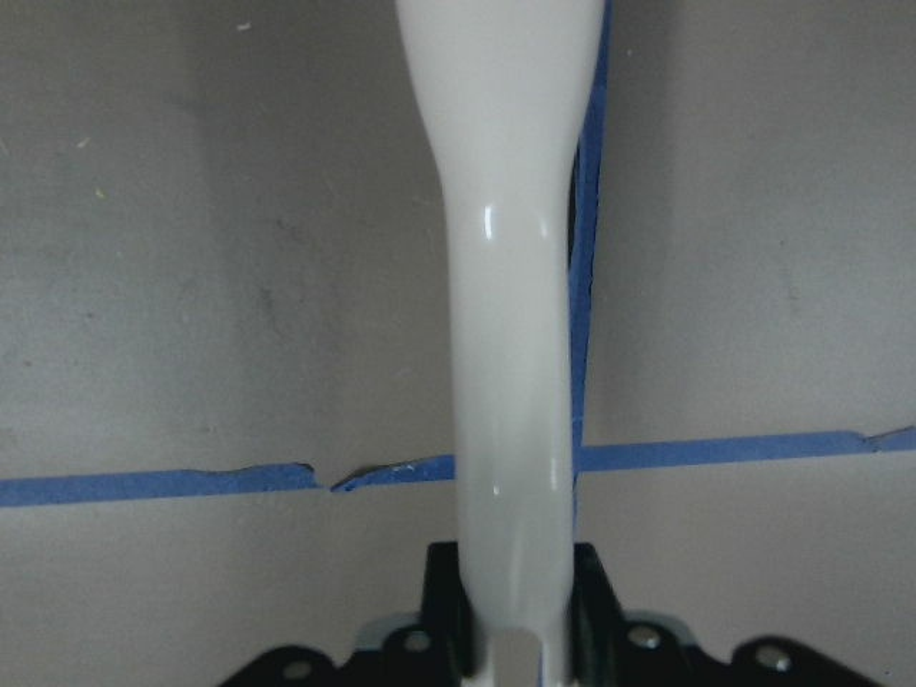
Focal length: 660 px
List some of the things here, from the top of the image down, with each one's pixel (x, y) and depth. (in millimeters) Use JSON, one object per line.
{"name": "blue tape", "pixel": [587, 179], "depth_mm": 190}
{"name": "blue tape", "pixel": [817, 444], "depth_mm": 234}
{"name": "blue tape", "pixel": [441, 467], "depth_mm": 220}
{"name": "blue tape", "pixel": [288, 477], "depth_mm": 215}

